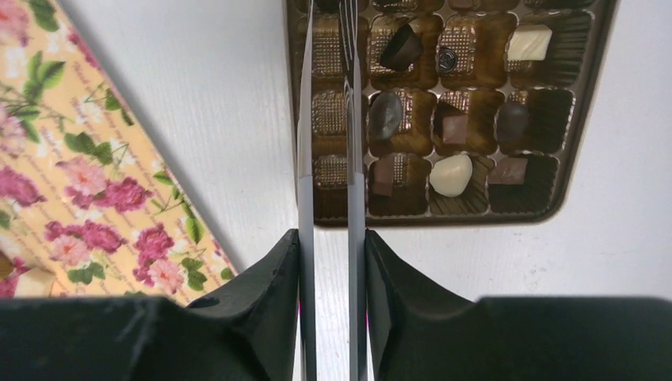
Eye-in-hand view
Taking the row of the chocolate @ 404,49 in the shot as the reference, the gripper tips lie below it.
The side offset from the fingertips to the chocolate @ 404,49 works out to 5 centimeters to the right.
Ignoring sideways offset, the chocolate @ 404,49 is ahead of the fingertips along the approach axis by 13 centimeters.
